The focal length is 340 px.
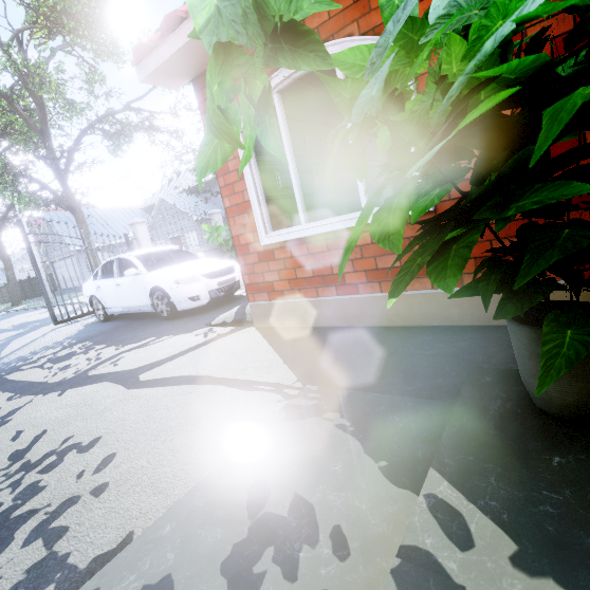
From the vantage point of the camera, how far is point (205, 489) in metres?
1.51

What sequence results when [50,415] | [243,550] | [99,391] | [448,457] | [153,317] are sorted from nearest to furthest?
[448,457], [243,550], [50,415], [99,391], [153,317]

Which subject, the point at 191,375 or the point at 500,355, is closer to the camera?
the point at 500,355

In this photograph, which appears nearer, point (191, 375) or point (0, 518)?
point (0, 518)

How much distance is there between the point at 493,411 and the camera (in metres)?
1.23

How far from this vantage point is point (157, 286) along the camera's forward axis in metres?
6.62

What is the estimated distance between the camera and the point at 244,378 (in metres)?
2.98

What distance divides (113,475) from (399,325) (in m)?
2.56

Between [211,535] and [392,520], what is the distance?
0.65 m

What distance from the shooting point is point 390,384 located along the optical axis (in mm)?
2292

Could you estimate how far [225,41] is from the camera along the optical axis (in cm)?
87

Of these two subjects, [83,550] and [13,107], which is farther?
[13,107]

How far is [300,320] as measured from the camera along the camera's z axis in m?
4.06

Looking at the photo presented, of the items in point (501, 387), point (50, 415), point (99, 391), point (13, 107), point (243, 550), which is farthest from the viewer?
point (13, 107)

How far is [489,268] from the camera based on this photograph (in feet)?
3.47

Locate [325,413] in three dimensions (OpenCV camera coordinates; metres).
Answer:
(0.17, 0.64, 1.86)

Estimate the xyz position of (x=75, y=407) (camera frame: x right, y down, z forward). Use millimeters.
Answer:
(-2037, 1041, 3240)

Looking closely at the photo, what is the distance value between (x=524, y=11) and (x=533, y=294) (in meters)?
0.69

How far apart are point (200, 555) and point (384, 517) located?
0.64m

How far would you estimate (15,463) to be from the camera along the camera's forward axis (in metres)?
2.46

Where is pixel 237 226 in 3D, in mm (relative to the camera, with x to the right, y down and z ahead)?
(-718, -860, 4226)

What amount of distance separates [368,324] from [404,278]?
2.59 m

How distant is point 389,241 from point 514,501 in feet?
2.45
